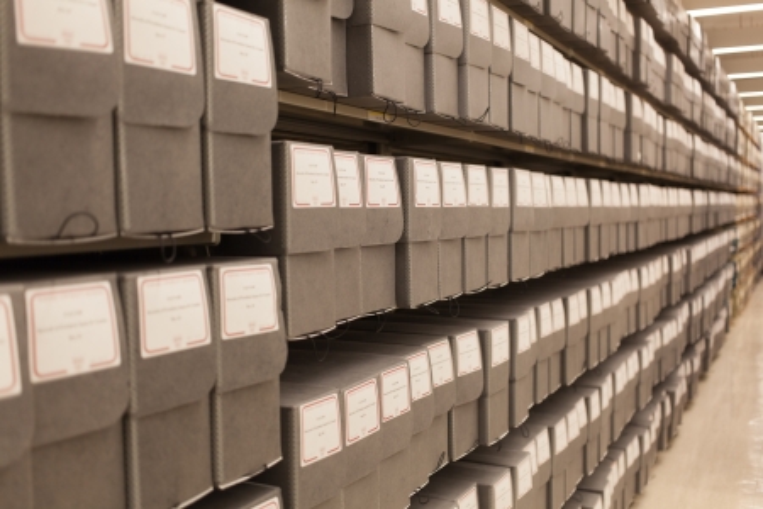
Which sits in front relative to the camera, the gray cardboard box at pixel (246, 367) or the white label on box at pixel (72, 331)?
The white label on box
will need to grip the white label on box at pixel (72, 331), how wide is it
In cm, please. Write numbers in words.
Twelve centimetres
